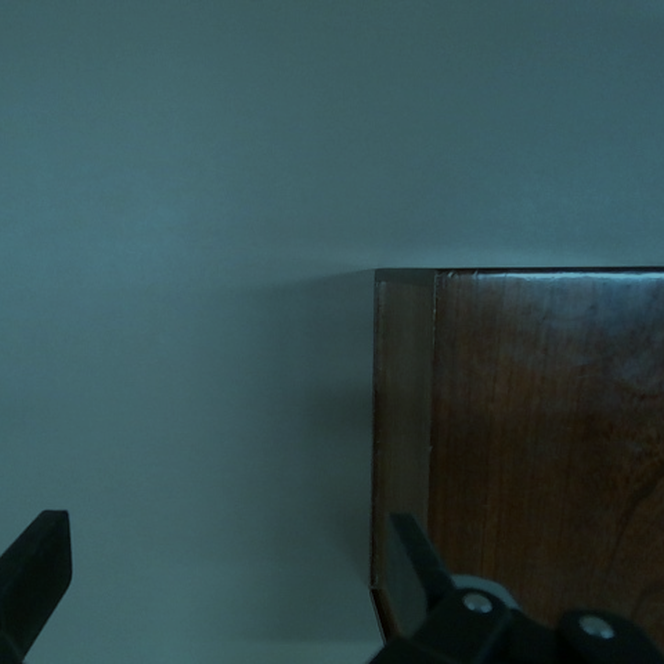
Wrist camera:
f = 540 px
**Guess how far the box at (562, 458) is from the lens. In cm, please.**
Looks like 33.8 cm.

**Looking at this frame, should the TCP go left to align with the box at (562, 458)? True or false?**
False

